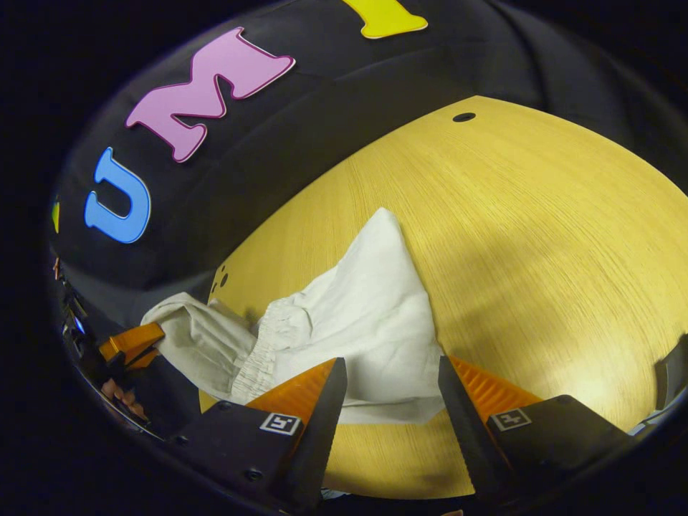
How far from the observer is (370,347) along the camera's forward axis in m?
0.184

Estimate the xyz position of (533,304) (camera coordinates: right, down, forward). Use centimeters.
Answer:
(15.3, 4.4, 13.7)

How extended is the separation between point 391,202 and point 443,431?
0.339 meters

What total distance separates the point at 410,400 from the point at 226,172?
60.5 cm

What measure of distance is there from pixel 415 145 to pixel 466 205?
246mm

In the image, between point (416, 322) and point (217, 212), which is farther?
point (217, 212)

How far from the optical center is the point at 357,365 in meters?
0.180

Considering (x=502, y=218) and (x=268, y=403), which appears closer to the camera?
(x=268, y=403)

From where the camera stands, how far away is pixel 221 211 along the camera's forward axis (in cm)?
58.0

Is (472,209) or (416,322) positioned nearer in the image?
(416,322)

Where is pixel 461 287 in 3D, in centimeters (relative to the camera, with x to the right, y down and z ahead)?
(10.9, 3.2, 19.3)

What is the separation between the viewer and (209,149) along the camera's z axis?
0.405 meters

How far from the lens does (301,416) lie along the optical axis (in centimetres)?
7.7

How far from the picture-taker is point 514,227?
18.4 cm

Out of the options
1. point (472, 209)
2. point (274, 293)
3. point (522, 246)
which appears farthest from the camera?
point (274, 293)

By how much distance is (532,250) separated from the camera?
0.160m

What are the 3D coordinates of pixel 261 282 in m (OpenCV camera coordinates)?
(-0.181, 0.059, 0.477)

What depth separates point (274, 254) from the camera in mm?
513

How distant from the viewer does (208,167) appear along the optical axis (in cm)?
44.5

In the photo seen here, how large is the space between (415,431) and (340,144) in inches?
24.23

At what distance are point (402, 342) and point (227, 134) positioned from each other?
0.543 meters

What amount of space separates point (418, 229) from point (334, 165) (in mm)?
395

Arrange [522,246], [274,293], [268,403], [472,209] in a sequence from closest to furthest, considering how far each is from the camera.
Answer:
[268,403] → [522,246] → [472,209] → [274,293]
